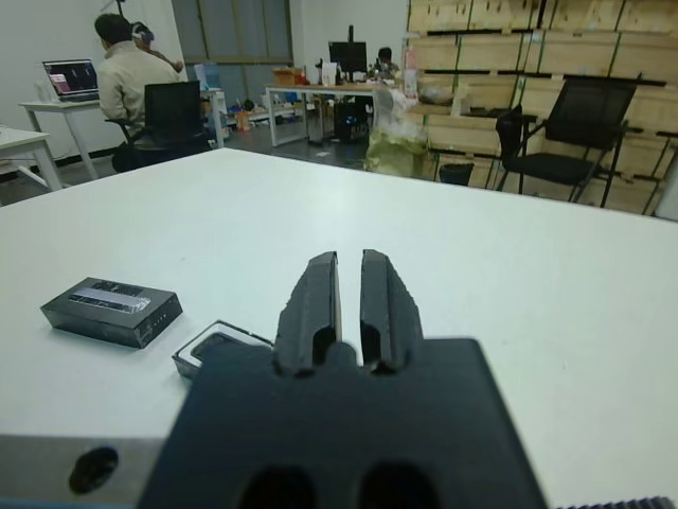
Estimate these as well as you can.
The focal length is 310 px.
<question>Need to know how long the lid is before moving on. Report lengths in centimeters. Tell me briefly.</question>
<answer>The length of the lid is about 11.8 cm.</answer>
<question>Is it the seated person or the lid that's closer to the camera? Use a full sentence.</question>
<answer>Comparing the seated person and the lid, the smaller distance from the camera belongs to the lid.</answer>
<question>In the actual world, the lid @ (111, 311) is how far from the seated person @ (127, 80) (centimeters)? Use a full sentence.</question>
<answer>The estimated distance from the seated person to the lid is 199.0 cm.</answer>
